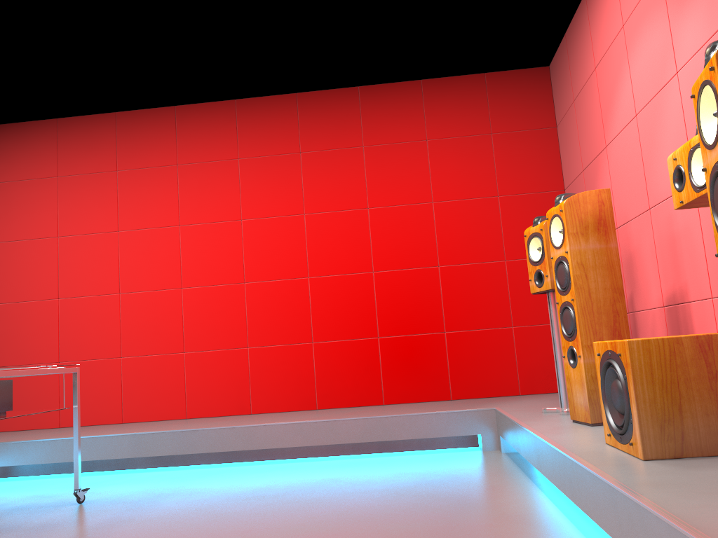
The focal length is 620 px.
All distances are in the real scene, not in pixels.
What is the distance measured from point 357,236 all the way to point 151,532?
2.79m

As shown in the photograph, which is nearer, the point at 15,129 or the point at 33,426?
the point at 33,426

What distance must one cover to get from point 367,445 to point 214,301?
1.68m

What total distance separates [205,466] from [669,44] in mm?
3483

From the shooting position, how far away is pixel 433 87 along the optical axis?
4.90 metres

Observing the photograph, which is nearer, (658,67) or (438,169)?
(658,67)

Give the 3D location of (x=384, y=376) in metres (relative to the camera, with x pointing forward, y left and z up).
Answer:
(4.63, -0.19, -0.80)

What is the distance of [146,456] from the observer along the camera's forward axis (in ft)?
12.8

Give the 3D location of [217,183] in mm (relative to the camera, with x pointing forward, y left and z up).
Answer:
(4938, 1122, 677)

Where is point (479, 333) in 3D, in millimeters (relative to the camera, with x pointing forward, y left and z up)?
(4623, -899, -482)

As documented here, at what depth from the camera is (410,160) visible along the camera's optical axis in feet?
15.9

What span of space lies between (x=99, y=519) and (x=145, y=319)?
228 centimetres

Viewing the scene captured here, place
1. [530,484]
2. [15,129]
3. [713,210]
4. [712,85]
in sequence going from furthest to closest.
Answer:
[15,129] → [530,484] → [713,210] → [712,85]

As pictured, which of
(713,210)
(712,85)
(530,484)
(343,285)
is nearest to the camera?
(712,85)

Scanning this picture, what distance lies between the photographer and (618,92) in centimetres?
346

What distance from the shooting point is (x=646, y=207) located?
10.5 ft

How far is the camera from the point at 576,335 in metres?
2.74

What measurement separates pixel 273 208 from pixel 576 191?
2.26 meters

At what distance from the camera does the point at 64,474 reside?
4092mm

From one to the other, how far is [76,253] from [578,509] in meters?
4.18

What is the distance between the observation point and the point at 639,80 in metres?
3.15

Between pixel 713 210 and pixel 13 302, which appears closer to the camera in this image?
pixel 713 210

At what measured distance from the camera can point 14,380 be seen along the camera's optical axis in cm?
486
